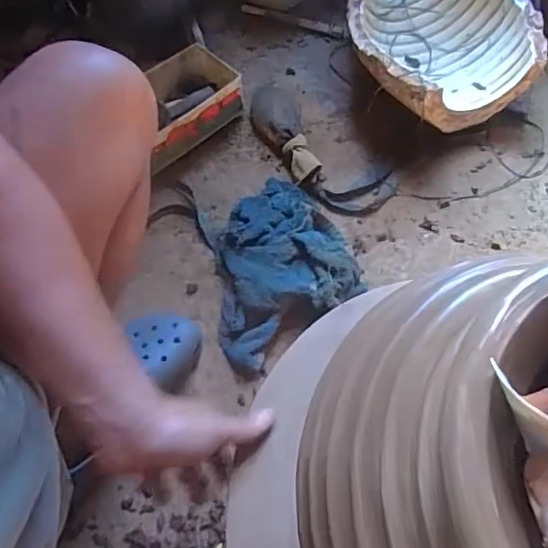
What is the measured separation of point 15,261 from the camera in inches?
16.38

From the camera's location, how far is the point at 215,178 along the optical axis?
93.8 centimetres

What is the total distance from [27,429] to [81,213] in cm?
18.9

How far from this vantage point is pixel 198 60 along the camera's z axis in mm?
935

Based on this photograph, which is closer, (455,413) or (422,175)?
(455,413)

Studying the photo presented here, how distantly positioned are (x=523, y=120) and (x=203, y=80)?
0.588 metres

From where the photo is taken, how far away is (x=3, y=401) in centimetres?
38.5

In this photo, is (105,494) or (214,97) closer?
(105,494)

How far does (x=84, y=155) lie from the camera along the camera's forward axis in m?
0.491

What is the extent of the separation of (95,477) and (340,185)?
1.780 feet

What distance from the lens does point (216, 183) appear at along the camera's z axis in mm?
936

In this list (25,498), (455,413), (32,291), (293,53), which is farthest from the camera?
(293,53)

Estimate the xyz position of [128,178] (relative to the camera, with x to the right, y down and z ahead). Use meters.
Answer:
(-0.129, -0.090, 0.507)

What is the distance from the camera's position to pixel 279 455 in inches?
20.83

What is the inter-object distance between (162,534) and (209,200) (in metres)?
0.473

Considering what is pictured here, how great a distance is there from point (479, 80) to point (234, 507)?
81.1cm

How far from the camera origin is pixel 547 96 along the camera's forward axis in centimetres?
96.9

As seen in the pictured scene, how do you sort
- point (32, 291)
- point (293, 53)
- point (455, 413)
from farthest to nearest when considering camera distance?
1. point (293, 53)
2. point (32, 291)
3. point (455, 413)

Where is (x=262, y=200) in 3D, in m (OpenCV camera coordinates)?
(-0.016, -0.123, 0.885)

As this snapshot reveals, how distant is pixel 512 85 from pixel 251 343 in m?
0.604

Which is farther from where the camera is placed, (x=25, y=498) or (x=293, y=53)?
(x=293, y=53)

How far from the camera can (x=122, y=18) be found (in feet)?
2.928

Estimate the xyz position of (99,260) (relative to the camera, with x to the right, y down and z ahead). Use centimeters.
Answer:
(-15.8, -1.7, 53.1)
